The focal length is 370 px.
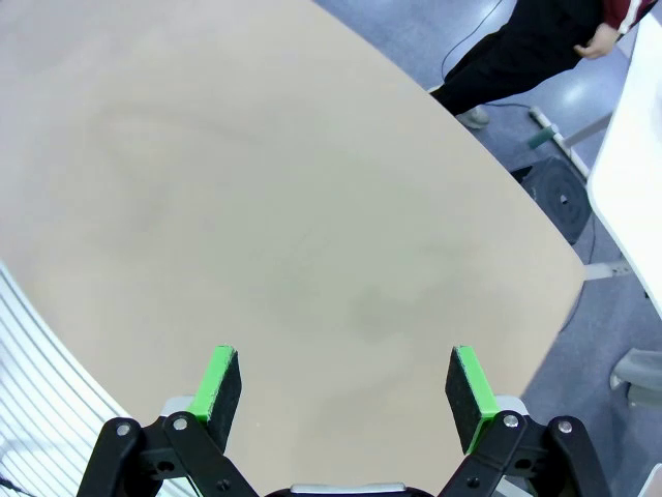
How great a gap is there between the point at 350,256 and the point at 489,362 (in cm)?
24.5

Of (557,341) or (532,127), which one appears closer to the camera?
(557,341)

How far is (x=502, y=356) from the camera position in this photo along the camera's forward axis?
47.9cm

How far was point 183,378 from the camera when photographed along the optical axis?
398mm

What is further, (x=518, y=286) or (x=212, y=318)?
(x=518, y=286)

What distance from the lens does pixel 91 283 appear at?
0.390m

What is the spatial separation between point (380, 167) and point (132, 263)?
33.4 centimetres

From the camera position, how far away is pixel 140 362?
39.0cm

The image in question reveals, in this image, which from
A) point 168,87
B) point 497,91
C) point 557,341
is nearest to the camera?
point 168,87

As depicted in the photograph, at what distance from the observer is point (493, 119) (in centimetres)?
162.8

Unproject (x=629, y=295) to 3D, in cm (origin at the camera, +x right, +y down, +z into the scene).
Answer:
(168.8, 22.4, 165.3)

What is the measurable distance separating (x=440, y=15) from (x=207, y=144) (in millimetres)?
1828

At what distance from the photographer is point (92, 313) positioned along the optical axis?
1.265ft

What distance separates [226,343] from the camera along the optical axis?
0.424 meters

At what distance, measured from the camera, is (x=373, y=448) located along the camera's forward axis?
0.428 meters

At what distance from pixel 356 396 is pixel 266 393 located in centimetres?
10.8

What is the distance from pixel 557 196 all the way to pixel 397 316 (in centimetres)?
98.3

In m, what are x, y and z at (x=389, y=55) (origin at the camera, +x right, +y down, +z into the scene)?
(0.262, -0.923, 1.550)

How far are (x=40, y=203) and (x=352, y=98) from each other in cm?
45.0

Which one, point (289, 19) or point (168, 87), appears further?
point (289, 19)

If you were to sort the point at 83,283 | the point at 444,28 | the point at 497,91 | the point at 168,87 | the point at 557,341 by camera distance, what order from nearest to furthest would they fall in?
the point at 83,283
the point at 168,87
the point at 497,91
the point at 557,341
the point at 444,28

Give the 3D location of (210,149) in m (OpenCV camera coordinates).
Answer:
(-0.152, -0.133, 0.441)

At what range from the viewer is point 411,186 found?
19.15 inches
